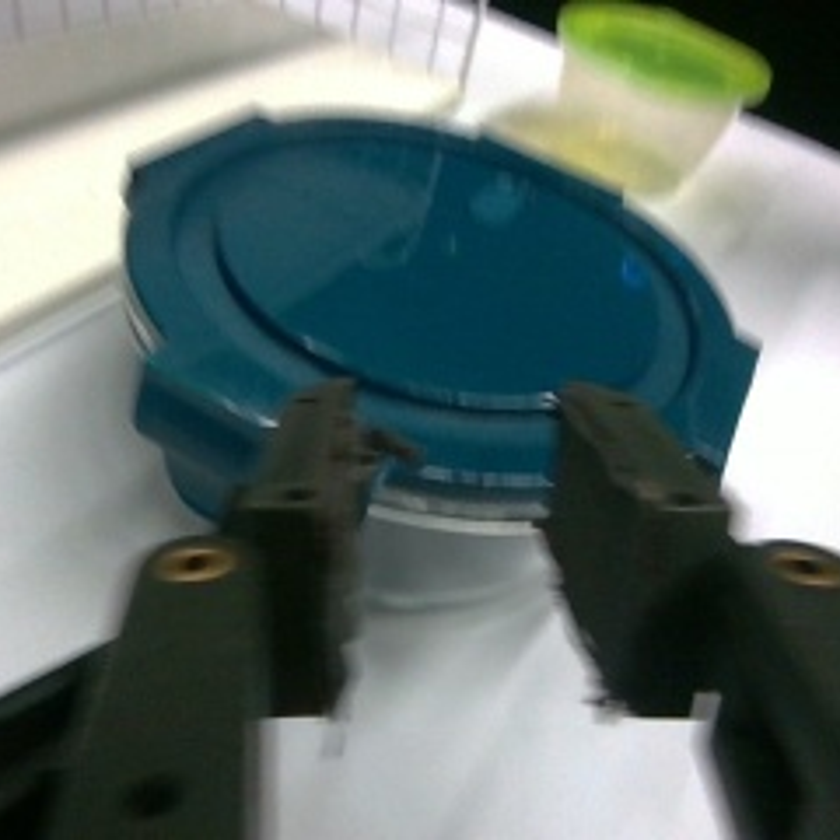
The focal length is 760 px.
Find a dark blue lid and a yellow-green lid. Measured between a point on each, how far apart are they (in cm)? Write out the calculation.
Dark blue lid: at (432, 264), depth ≈ 18.3 cm
Yellow-green lid: at (670, 50), depth ≈ 39.0 cm
Offset across the image ≈ 20.5 cm
Depth offset = 39.0 - 18.3 = 20.7 cm
Total distance = √(offset across the image² + depth offset²) = √(20.5² + 20.7²) = 29.1 cm
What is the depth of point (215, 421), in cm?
13.0
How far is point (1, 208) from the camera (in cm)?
25.4
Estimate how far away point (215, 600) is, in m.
0.065
